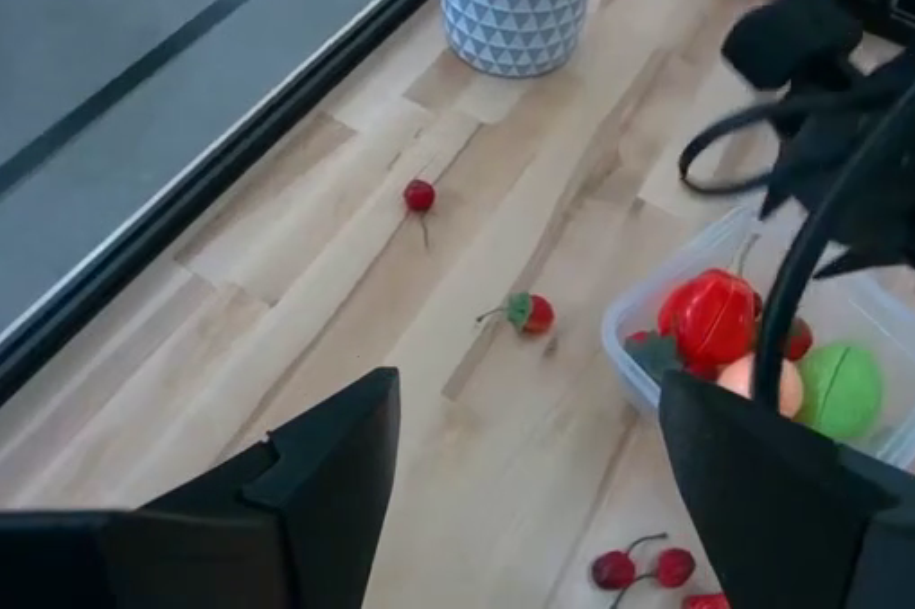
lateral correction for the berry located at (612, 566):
Right
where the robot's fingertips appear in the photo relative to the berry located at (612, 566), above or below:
Above
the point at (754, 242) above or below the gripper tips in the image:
Above
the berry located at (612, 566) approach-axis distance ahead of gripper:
158 millimetres
